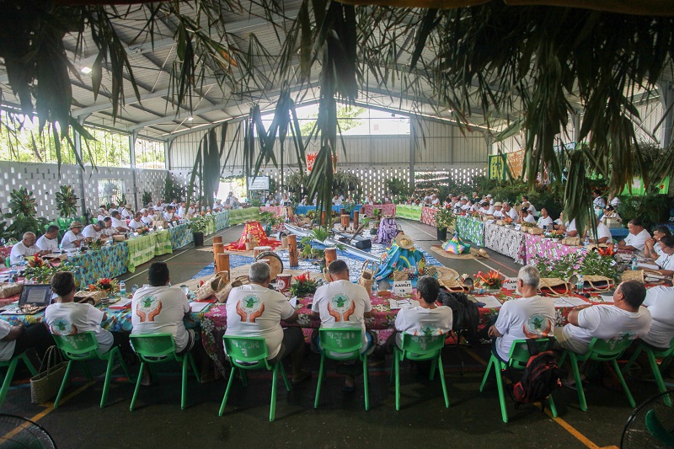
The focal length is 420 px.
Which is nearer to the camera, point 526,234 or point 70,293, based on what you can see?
point 70,293

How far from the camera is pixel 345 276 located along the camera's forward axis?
11.8 feet

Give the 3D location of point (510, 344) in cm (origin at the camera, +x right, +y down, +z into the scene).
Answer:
(133, 92, 321)

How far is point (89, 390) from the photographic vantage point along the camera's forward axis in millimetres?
3781

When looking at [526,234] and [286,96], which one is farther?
[526,234]

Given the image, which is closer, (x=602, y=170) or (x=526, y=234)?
(x=602, y=170)

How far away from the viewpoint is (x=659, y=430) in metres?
1.75

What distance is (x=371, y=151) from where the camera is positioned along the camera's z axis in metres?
25.5

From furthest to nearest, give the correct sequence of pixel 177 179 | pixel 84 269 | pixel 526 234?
pixel 177 179, pixel 526 234, pixel 84 269

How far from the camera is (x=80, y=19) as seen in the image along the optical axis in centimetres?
162

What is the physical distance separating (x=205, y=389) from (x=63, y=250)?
15.9 ft

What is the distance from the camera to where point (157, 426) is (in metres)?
3.19

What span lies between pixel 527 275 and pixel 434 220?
12793 millimetres

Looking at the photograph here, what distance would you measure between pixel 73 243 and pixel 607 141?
27.1ft

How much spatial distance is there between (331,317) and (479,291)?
1.78 meters

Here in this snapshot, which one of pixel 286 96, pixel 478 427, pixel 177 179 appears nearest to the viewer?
pixel 286 96

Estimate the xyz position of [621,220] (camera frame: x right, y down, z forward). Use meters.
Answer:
(7.03, -0.10, 10.34)

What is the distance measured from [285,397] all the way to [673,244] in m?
4.81

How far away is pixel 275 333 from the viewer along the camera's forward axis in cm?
330

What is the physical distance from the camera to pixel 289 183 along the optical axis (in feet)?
68.5

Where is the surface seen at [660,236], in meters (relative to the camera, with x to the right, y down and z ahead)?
(4.05, 0.15, 5.23)

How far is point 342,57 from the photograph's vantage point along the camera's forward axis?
4.23 ft

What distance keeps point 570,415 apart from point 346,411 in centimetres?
172
